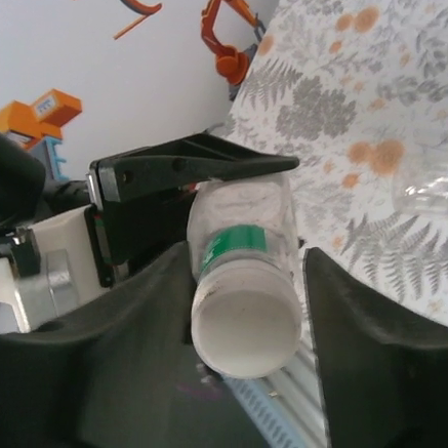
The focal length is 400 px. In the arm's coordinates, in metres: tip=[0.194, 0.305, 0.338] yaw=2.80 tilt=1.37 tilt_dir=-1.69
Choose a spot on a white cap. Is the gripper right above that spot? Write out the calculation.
White cap: pixel (244, 330)
Going straight down, the gripper lands at: (255, 254)
Offset right in the picture ≈ -0.002 m
Offset up in the picture ≈ -0.028 m
Picture right, in the arm's axes = (cos(yaw), sin(yaw)) = (cos(2.80), sin(2.80)) = (-0.942, 0.335)
Picture up, in the arm's axes = (-sin(yaw), cos(yaw)) = (-0.335, -0.942)
Move = offset right · picture right + offset up · picture up = -0.002 · (-0.942, 0.335) + (-0.028) · (-0.335, -0.942) = (0.011, 0.026) m
New position = tip + move = (0.194, 0.305) + (0.011, 0.026) = (0.205, 0.331) m
Length of the move = √(0.011² + 0.026²) = 0.028 m
Lined up (within 0.02 m)? 0.028 ≥ 0.02, so no
